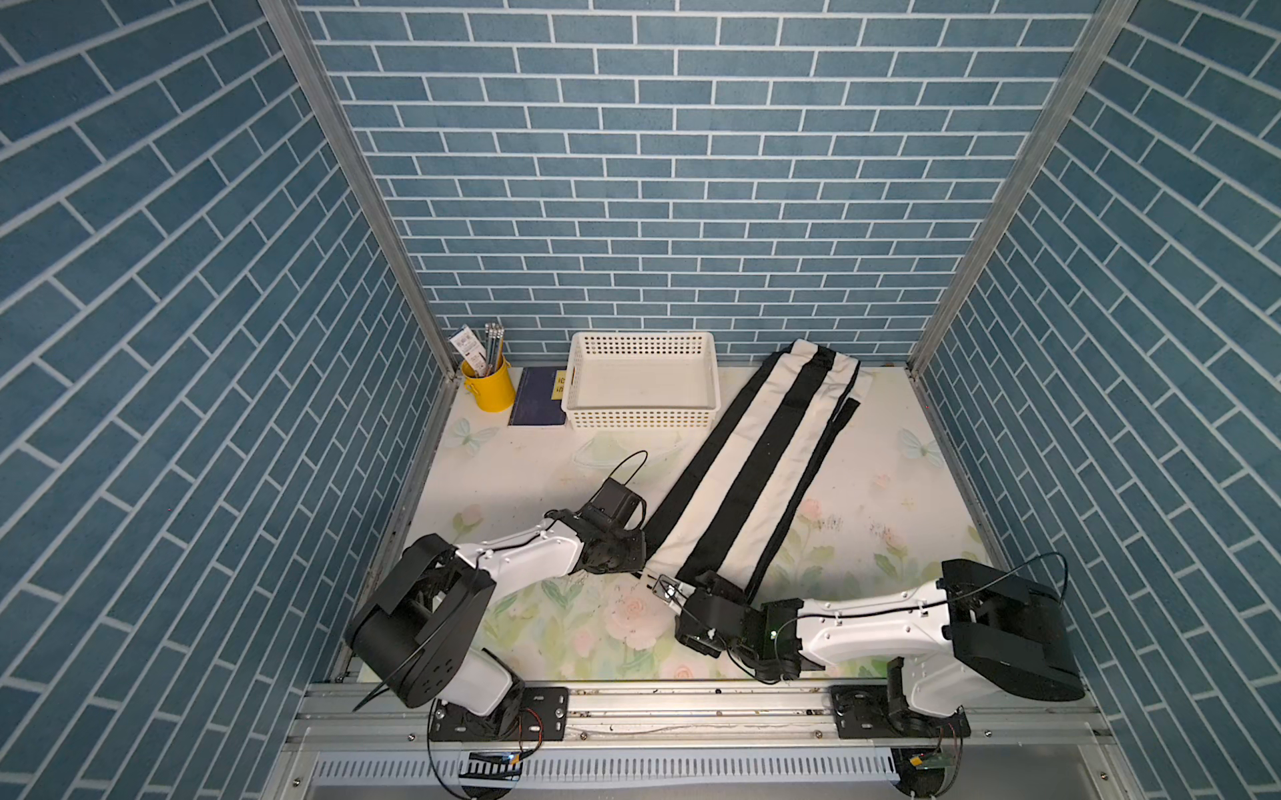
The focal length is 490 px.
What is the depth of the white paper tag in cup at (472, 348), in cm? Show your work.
Actual size: about 10.3 cm
Edge pixels: (457, 329), (486, 368)
Apparent size = sqrt((486 - 457)^2 + (368 - 329)^2) = 49 px
Depth = focal length * actual size / apparent size = 490 * 10.3 / 49 = 103.0 cm
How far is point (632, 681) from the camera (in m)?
0.793
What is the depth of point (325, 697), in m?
0.775
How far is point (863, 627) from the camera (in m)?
0.521
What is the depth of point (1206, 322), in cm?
60.3
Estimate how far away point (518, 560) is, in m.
0.529
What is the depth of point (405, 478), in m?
1.075
